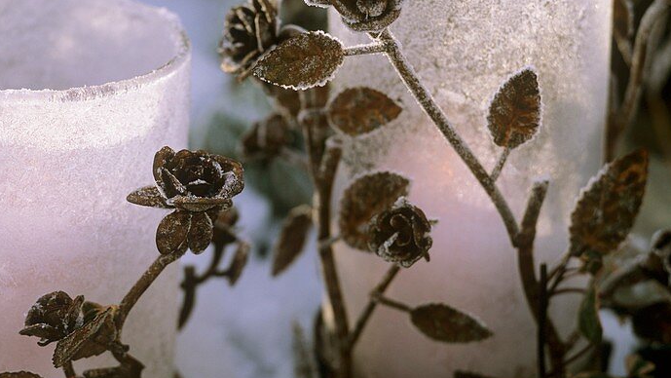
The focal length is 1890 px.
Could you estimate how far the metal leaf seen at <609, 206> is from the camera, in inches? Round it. I'd say 20 in.
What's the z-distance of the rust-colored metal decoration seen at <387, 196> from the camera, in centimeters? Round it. The camera is 52 cm from the rust-colored metal decoration seen at <387, 196>.
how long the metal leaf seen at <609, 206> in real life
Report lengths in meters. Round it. Somewhere around 0.03 m.
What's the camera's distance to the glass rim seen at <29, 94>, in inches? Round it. It's 19 in away.
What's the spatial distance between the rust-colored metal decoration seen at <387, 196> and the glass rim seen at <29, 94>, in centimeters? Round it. About 10 cm apart.
